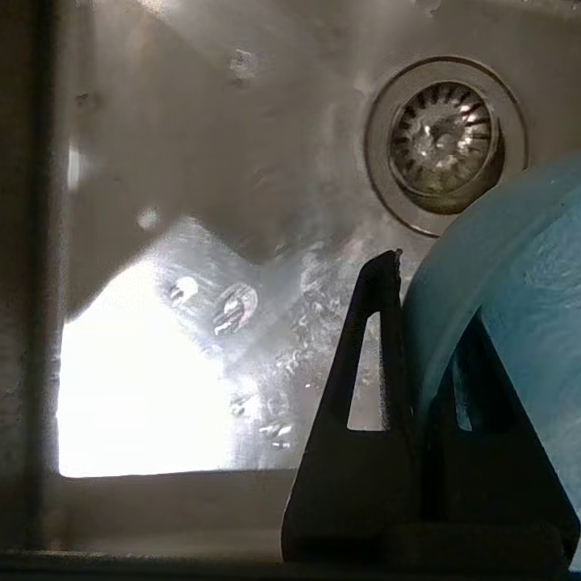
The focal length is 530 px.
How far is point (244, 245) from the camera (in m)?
0.318
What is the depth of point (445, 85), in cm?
33.5
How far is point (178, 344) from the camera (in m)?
0.315
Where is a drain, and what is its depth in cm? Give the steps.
Position in the image: (444, 127)
Endpoints: (375, 188), (504, 86)
Apparent span = √((504 − 375)² + (188 − 86)²) = 164 px
Actual span ≈ 10.9 cm
Depth = focal length × actual span ÷ apparent span = 530 × 10.9 ÷ 164 = 35.2 cm
